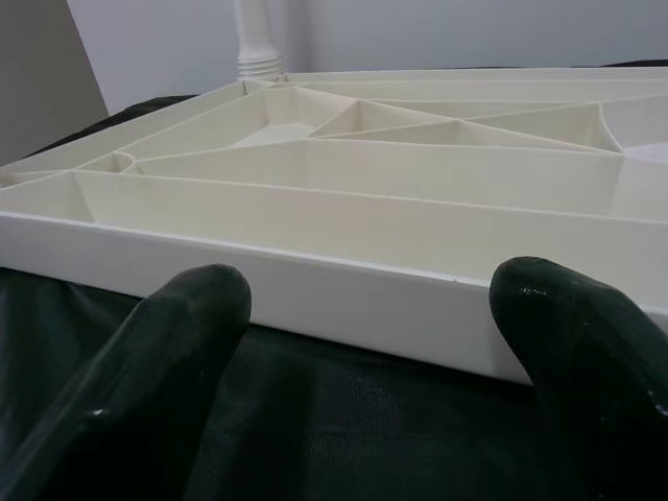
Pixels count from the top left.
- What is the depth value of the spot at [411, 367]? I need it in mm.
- 145 mm
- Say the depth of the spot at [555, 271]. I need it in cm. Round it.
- 8 cm
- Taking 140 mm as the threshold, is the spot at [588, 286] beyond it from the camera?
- No
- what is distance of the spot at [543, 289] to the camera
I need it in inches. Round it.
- 3 in
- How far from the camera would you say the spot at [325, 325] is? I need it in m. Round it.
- 0.15 m
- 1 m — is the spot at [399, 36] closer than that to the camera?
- Yes
